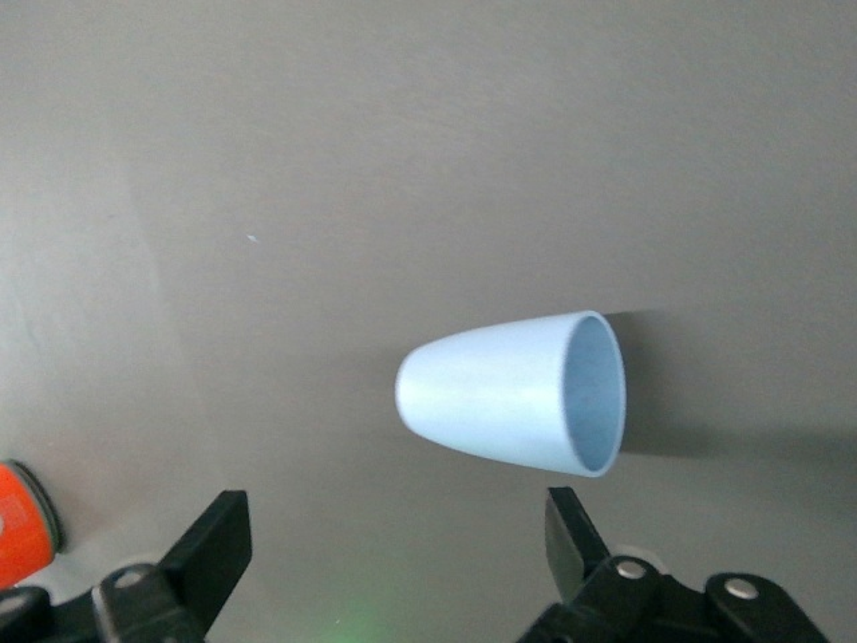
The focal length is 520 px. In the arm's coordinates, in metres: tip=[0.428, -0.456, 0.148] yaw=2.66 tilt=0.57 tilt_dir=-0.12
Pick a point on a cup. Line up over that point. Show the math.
Cup: pixel (528, 391)
Going straight down, the gripper lands at: (505, 419)
Gap right in the image ~ 0.011 m
Gap up in the image ~ 0.016 m
Image right, in the arm's axes = (cos(yaw), sin(yaw)) = (cos(2.66), sin(2.66)) = (-0.886, 0.463)
Image up, in the arm's axes = (-sin(yaw), cos(yaw)) = (-0.463, -0.886)
Move = gap right * image right + gap up * image up = 0.011 * (-0.886, 0.463) + 0.016 * (-0.463, -0.886) = (-0.017, -0.009) m
Goal = tip + move = (0.428, -0.456) + (-0.017, -0.009) = (0.411, -0.465) m
Length of the move = sqrt((-0.017)**2 + (-0.009)**2) = 0.019 m
Lined up already (within 0.02 m)? 0.019 < 0.02, so yes
